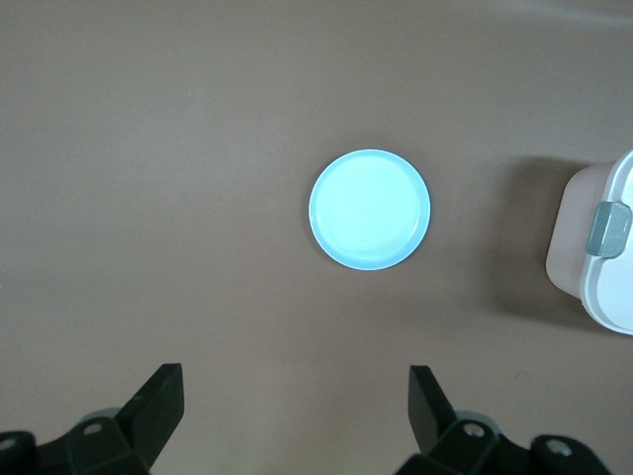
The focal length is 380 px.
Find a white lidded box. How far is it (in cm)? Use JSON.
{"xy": [602, 246], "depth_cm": 44.7}
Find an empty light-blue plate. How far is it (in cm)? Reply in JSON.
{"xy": [369, 209], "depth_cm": 60.5}
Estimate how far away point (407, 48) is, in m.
0.580
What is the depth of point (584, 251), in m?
0.491
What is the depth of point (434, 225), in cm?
60.9
